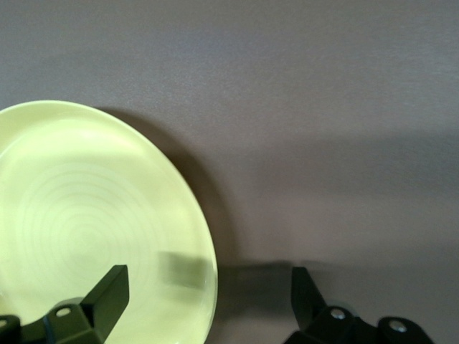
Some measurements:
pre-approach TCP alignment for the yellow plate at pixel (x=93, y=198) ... Left 2.8 in, then up 1.7 in
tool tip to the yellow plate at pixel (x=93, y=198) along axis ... 0.3 in
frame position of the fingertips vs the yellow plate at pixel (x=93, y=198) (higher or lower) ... Lower
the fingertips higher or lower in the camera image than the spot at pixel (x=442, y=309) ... Higher
